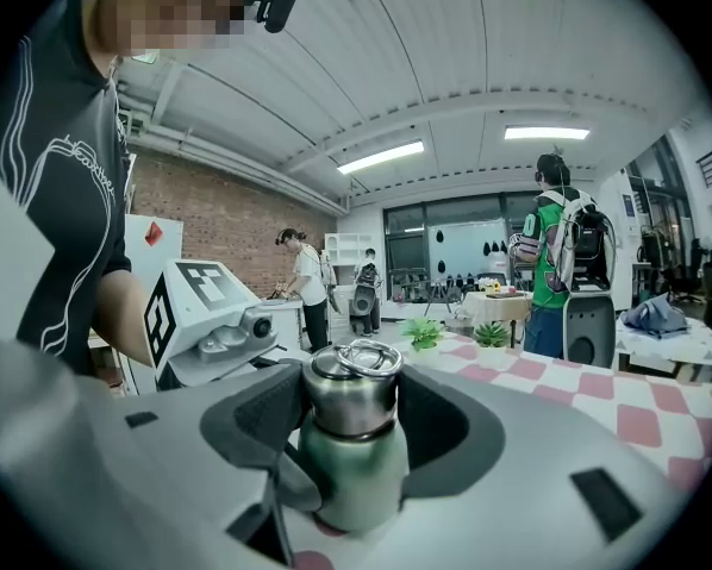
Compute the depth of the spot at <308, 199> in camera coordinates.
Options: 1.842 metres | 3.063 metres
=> 3.063 metres
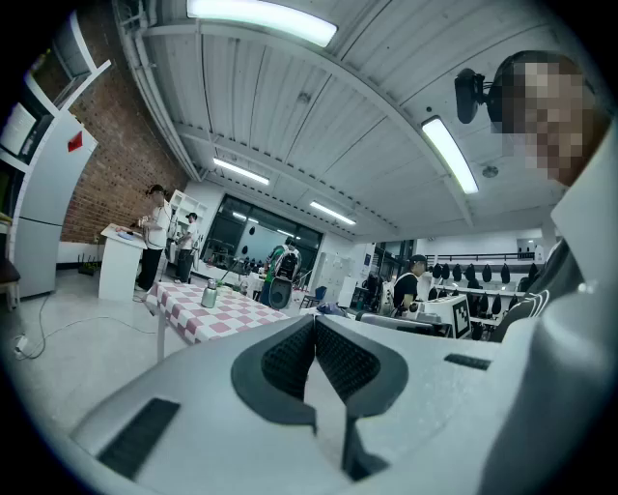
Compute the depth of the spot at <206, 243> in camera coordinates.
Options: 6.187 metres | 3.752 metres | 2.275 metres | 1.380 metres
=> 3.752 metres
